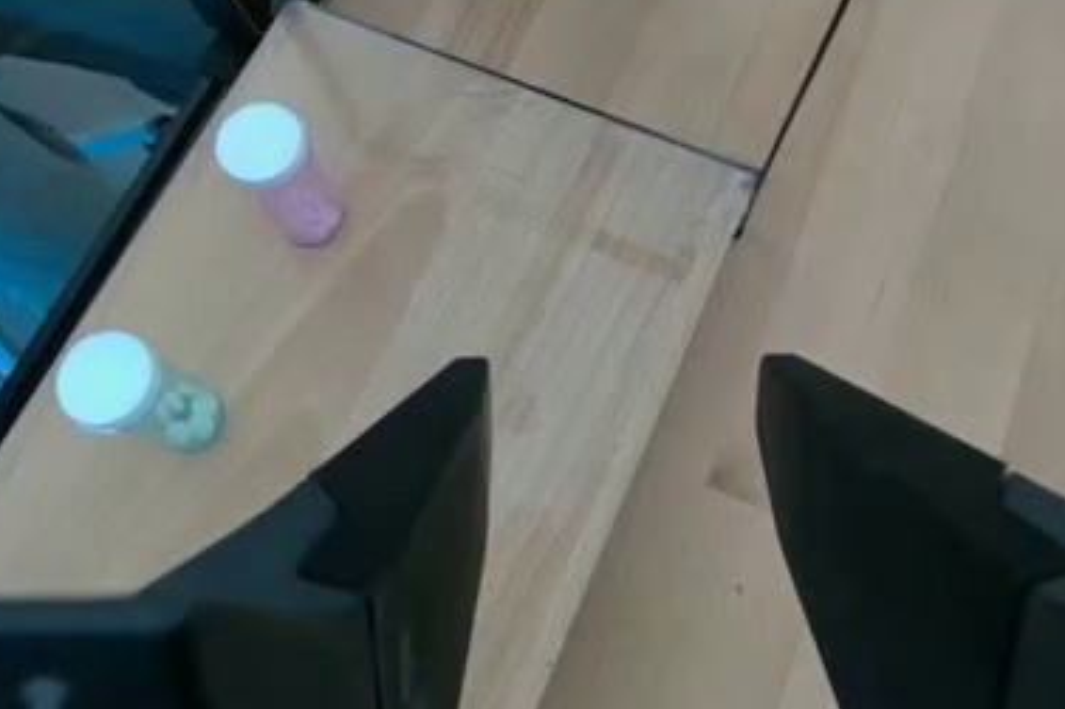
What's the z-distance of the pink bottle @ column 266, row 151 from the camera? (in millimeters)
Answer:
Approximately 273mm.
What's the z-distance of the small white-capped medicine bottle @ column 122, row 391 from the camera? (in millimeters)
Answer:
Approximately 249mm.
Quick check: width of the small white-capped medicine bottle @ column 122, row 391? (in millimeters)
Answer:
Approximately 24mm.
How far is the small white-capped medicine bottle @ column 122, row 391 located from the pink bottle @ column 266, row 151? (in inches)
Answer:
Approximately 3in.
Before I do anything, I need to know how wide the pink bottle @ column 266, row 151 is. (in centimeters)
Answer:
Approximately 2cm.
